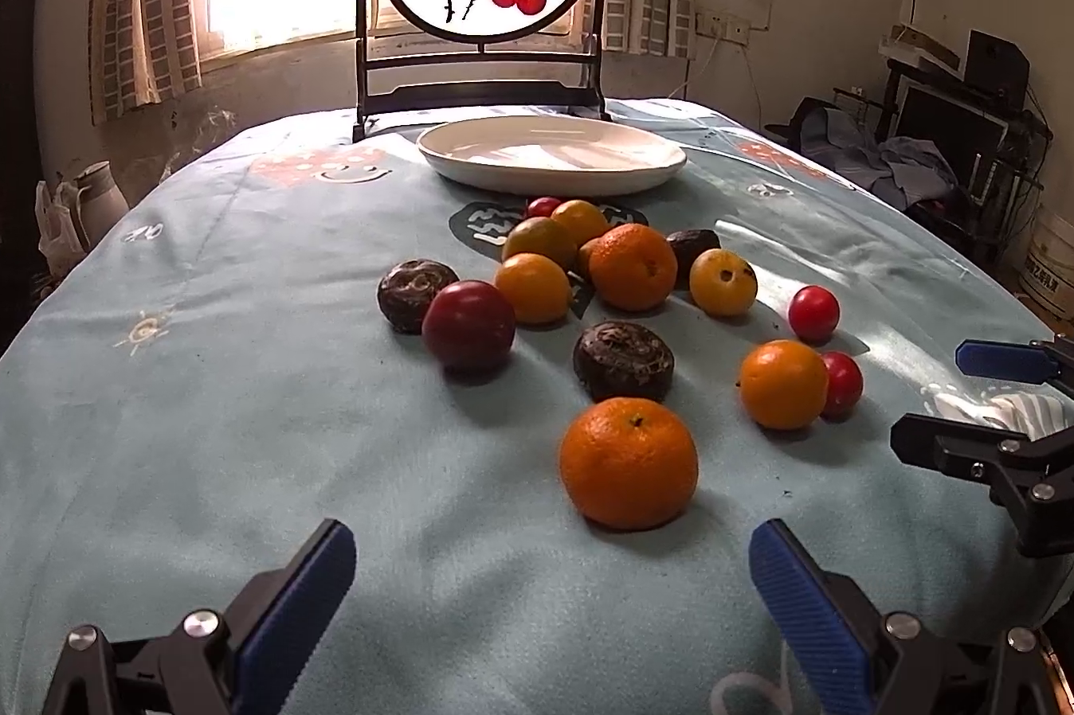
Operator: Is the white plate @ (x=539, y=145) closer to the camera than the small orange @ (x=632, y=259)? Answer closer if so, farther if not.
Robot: Farther.
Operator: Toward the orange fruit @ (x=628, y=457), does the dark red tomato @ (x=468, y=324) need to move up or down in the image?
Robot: Down.
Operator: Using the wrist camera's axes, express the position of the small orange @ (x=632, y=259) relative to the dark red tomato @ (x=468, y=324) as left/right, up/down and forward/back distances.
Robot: Right 0.073 m, then up 0.037 m, then forward 0.041 m.
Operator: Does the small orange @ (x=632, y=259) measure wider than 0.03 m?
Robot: Yes.
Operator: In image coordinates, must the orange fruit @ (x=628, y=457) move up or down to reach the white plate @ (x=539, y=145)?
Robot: Up.
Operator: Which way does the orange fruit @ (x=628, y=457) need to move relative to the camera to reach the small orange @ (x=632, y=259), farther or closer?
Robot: Farther.
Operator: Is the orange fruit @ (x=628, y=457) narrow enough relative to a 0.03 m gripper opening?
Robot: No.
